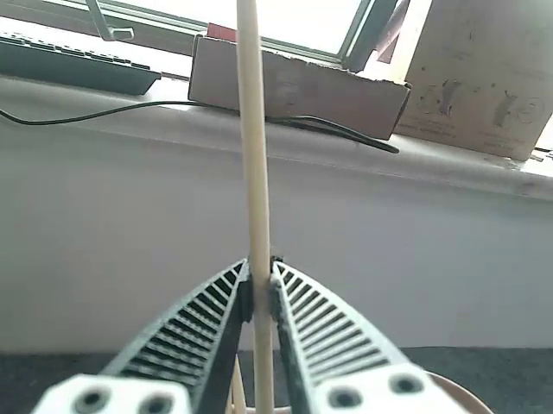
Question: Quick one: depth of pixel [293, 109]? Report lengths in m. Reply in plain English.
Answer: The estimated depth of pixel [293, 109] from the camera is 0.336m.

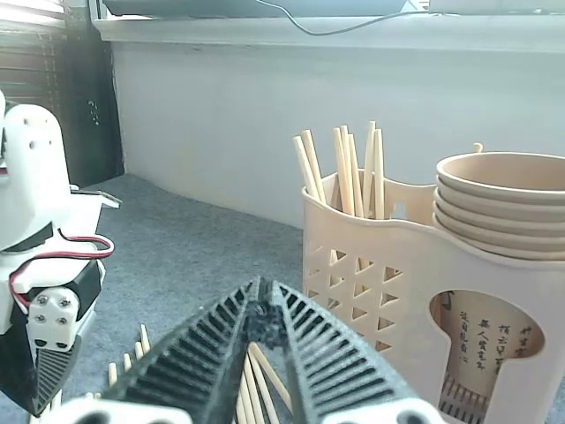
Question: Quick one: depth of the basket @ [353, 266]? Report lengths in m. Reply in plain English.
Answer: The estimated depth of the basket @ [353, 266] from the camera is 0.216m.

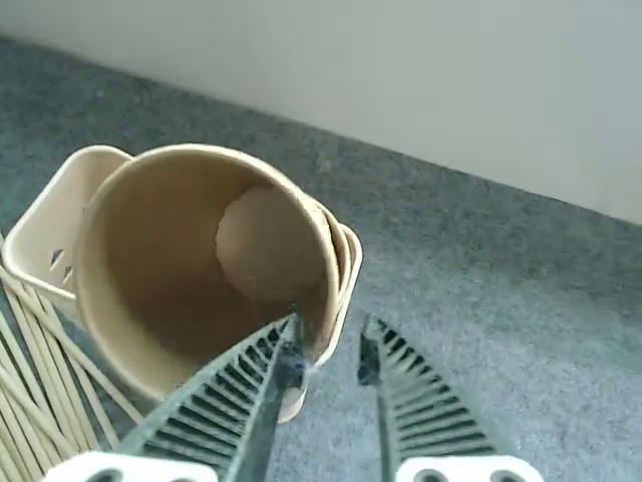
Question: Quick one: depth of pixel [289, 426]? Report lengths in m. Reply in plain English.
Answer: The estimated depth of pixel [289, 426] from the camera is 0.319m.

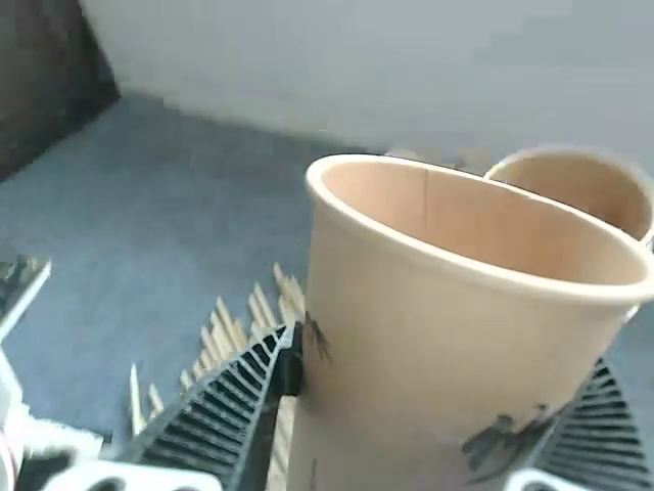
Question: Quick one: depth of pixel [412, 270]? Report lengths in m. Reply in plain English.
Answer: The estimated depth of pixel [412, 270] from the camera is 0.071m.

